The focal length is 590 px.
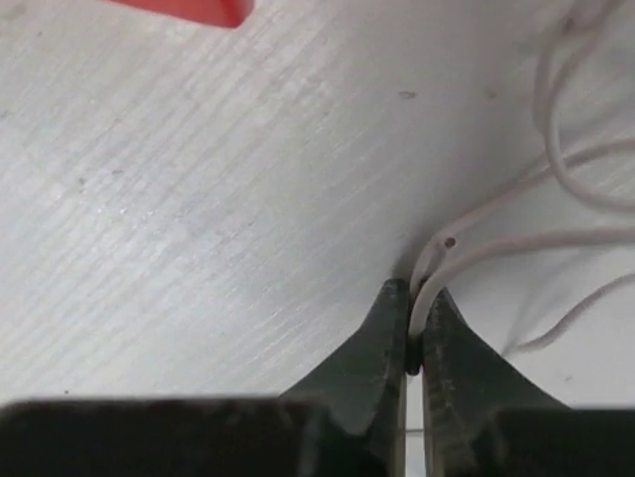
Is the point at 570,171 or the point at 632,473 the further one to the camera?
the point at 570,171

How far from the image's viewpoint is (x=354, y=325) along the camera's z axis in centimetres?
16.2

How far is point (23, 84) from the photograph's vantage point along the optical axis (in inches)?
5.25

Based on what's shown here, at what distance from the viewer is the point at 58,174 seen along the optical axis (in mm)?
146

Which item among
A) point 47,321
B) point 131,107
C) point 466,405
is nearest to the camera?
point 466,405

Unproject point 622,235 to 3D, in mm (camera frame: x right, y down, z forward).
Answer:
(74, -1, 133)

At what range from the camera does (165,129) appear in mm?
135

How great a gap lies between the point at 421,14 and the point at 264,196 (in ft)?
0.18

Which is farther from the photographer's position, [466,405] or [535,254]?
[535,254]

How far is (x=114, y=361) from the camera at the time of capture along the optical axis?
183 millimetres

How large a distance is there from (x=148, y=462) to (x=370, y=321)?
78mm

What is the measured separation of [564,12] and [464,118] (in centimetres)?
2.9

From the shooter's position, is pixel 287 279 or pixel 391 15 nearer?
pixel 391 15

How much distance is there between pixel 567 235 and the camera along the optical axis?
0.444 feet

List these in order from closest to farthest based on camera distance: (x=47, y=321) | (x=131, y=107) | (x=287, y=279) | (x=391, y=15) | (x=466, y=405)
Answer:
(x=466, y=405)
(x=391, y=15)
(x=131, y=107)
(x=287, y=279)
(x=47, y=321)

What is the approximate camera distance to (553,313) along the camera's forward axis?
150 millimetres

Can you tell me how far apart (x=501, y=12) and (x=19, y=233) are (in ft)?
0.41

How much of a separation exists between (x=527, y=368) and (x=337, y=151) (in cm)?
8.6

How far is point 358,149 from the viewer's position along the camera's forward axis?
0.13m

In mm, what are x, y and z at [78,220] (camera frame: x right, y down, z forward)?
(-56, -4, 153)

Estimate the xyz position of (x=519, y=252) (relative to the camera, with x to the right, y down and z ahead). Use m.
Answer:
(0.050, 0.003, 0.140)

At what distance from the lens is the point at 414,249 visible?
0.473 feet

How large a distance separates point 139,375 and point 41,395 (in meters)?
0.03
